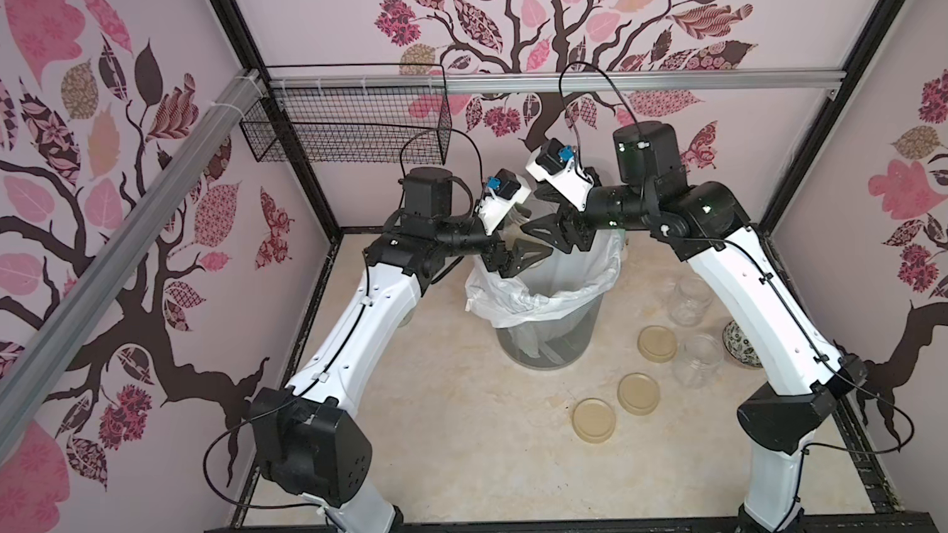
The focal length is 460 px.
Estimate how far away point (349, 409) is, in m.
0.467
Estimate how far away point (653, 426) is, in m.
0.895
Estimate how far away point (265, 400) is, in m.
0.436
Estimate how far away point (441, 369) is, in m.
0.978
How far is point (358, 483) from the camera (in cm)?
49.4
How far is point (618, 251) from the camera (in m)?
0.810
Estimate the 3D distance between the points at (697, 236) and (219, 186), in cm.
82.8
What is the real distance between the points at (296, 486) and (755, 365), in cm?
86.3
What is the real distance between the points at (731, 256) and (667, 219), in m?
0.077
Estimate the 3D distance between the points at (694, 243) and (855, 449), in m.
0.713
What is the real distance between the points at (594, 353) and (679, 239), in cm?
55.0
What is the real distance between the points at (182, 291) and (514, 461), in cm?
63.7
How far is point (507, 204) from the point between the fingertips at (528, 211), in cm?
3.7
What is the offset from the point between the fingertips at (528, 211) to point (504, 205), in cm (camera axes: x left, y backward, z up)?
3.5, 1.9, 0.6
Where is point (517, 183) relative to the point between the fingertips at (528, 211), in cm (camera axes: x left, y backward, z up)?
1.5, 3.3, 3.4
